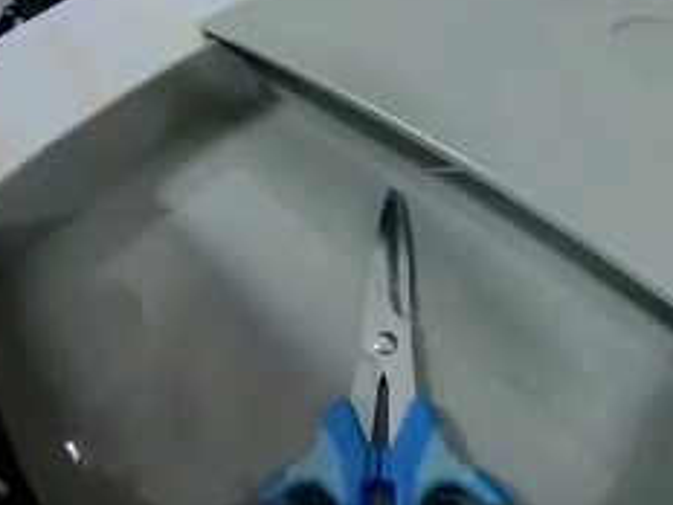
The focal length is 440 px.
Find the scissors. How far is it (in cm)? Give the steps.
Position in the image: (381, 442)
Edges: (316, 440), (506, 496)
Span in the image = sqrt((506 - 316)^2 + (496 - 440)^2) = 198 px
Real span: about 5.3 cm
Distance = focal length * real span / span in the image = 440 * 5.3 / 198 = 11.8 cm
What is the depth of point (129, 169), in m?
0.177
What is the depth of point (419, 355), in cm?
13.4
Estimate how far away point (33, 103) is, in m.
0.234
